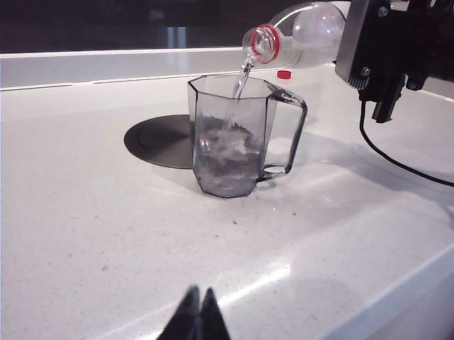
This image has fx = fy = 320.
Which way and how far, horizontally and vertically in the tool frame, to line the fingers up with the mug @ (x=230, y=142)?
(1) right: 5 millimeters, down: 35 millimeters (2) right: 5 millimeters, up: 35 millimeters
1
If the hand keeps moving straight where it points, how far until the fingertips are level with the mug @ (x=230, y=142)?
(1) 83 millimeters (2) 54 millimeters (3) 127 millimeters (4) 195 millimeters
4
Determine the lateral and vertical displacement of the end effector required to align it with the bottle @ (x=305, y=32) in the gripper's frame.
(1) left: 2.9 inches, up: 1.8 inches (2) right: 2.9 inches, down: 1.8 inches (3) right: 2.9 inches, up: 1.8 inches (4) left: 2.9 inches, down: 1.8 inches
3
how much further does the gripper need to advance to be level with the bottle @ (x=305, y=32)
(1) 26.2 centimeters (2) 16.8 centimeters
1
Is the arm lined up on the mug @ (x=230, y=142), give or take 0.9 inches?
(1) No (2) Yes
1
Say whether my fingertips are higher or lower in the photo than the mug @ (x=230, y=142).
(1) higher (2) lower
2
